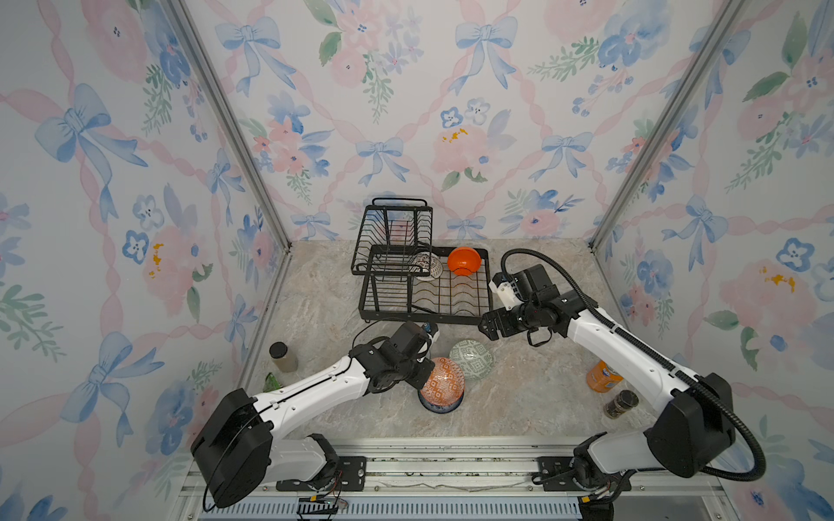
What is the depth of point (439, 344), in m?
0.969
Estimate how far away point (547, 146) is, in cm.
98.0
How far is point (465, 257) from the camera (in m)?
1.087
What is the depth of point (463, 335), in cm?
98.8
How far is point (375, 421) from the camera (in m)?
0.829
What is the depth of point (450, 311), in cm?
102.5
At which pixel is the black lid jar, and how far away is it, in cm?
(279, 352), 84.4 cm
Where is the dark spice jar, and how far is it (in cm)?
(618, 406), 78.6 cm
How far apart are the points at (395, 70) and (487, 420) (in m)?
0.927
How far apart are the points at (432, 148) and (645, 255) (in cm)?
73.6
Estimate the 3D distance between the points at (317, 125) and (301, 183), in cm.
21.8
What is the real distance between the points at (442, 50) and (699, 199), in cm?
73.8
